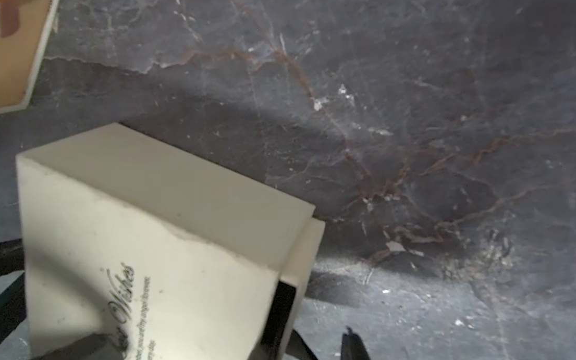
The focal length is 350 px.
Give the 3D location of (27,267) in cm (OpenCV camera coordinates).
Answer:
(-8.3, 2.6, 11.7)

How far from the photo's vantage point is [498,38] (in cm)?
8.4

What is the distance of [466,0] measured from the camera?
8.4 centimetres

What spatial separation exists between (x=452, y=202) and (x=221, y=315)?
0.235ft

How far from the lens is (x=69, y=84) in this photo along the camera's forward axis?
133 millimetres

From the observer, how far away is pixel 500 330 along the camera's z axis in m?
0.11

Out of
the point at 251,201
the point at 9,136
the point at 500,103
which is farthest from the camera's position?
the point at 9,136

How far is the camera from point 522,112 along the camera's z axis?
87 mm

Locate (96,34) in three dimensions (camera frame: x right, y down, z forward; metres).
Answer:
(-0.065, -0.047, 0.122)

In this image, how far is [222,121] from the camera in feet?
0.38

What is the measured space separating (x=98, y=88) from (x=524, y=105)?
0.14 meters

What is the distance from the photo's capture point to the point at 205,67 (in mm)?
113

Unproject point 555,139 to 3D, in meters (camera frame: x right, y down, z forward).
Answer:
(0.069, -0.010, 0.087)

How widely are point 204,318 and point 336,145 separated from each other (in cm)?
5.9

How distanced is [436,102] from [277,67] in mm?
46

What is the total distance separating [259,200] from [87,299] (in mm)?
60

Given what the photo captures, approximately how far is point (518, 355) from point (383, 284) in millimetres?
46

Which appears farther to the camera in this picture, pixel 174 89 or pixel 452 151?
pixel 174 89

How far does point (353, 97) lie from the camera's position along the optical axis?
0.10 metres

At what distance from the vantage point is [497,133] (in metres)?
0.09

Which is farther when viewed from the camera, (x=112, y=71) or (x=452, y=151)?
(x=112, y=71)

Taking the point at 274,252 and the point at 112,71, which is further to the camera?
the point at 112,71

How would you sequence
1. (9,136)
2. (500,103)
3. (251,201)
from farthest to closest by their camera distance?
(9,136) → (251,201) → (500,103)
